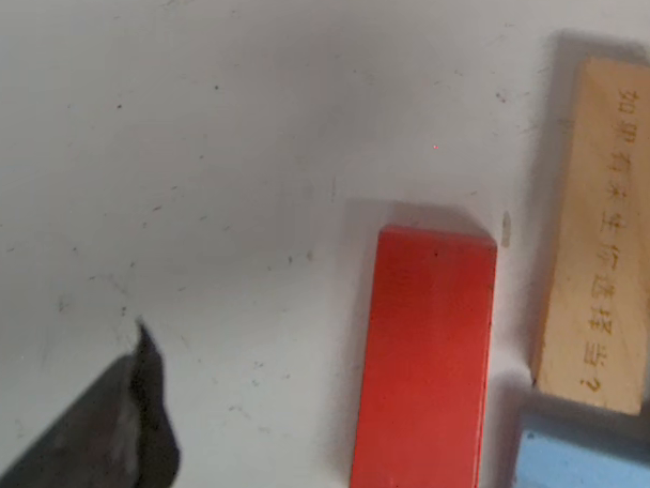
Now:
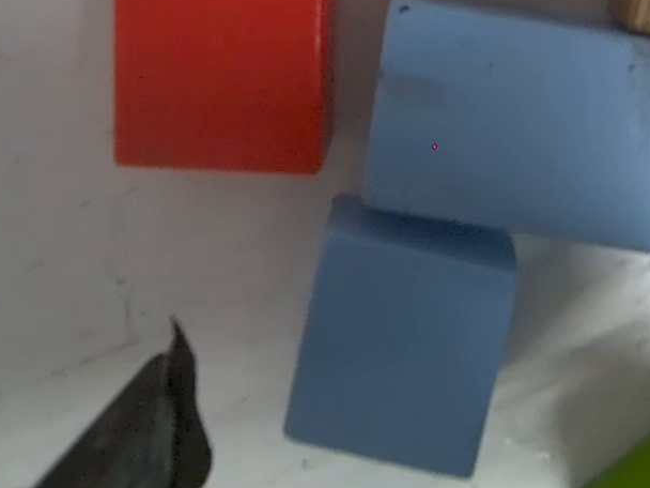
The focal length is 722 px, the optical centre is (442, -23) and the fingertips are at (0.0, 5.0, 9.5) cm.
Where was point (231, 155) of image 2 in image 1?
out of view
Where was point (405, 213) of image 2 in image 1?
out of view
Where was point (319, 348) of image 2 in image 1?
out of view
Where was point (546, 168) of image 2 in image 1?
out of view
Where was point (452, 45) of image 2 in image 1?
[558, 464]
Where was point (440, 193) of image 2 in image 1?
out of view
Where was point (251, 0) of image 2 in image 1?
[441, 422]
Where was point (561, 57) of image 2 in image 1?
[625, 479]
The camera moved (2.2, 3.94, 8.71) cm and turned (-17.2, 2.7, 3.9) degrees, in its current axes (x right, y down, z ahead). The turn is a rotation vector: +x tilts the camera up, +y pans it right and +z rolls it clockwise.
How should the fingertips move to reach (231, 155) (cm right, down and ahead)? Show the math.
Same point in image 1: out of view, so can't triangulate
Depth by eye ≈ 10.3 cm
Right of the camera = (x - centre x) * depth / focal length = (231 - 442) * 10.3 / 722 = -3.0 cm
Down from the camera = (y - centre y) * depth / focal length = (155 - (-23)) * 10.3 / 722 = 2.5 cm
Offset = (right, down, depth) - fingertips = (-3.0, 2.5, 10.3) - (0.0, 5.0, 9.5) = (-3.0, -2.5, 0.8) cm
Between the fingers? no
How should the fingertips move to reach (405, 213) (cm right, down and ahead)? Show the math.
Same point in image 1: out of view, so can't triangulate
Depth by eye ≈ 10.5 cm
Right of the camera ≈ -0.5 cm
Down from the camera ≈ 3.2 cm
Offset = (right, down, depth) - fingertips = (-0.5, 3.2, 10.5) - (0.0, 5.0, 9.5) = (-0.5, -1.8, 1.0) cm
Between the fingers? no
